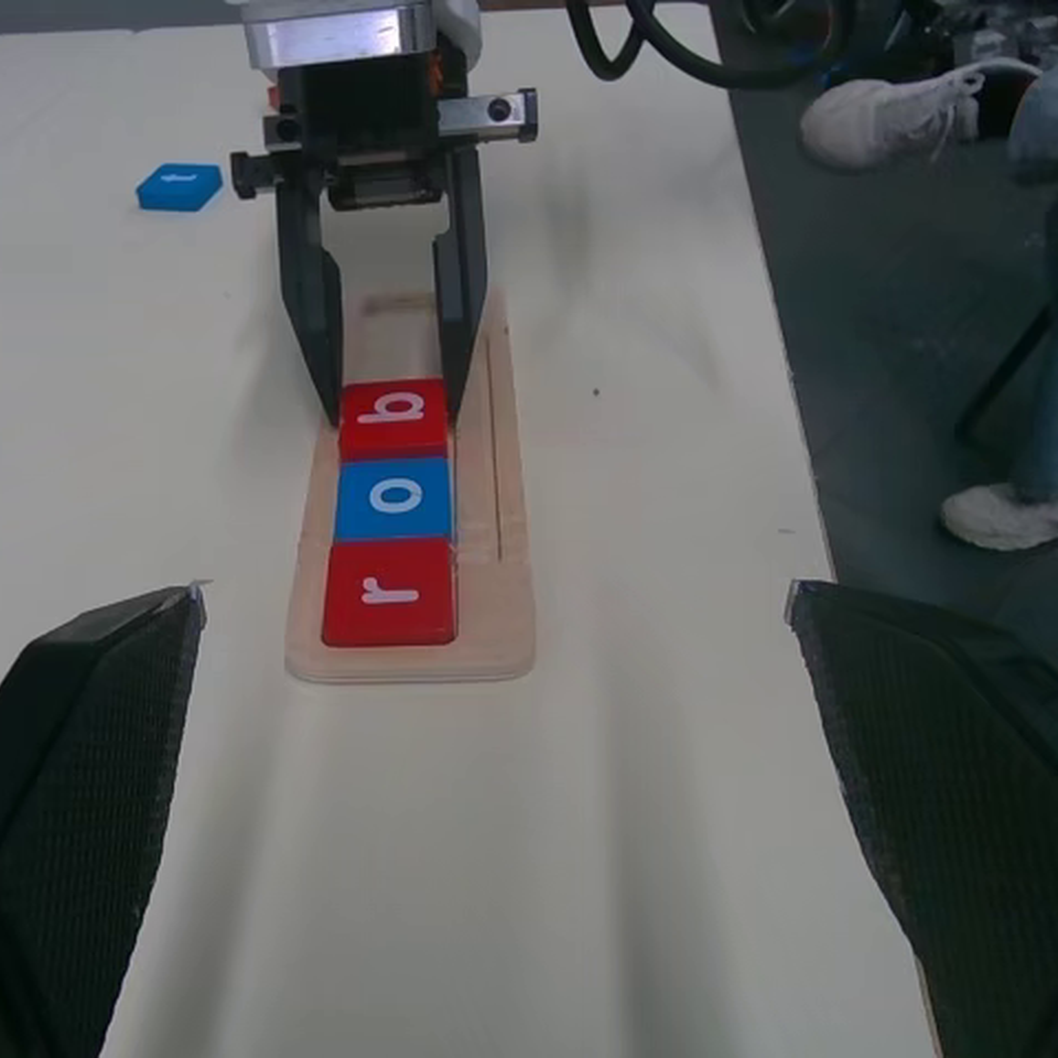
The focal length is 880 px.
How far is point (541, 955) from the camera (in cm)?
16.1
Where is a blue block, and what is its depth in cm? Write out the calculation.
Pixel: (389, 497)
Opposite edges: (338, 499), (450, 499)
Apparent size = 450 − 338 = 112 px
Actual size ≈ 3.1 cm
Depth = focal length × actual size ÷ apparent size = 880 × 3.1 ÷ 112 = 24.4 cm
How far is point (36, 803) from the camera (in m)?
0.064
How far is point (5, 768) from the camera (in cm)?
6.5
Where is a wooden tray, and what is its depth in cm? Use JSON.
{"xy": [492, 649], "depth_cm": 20.7}
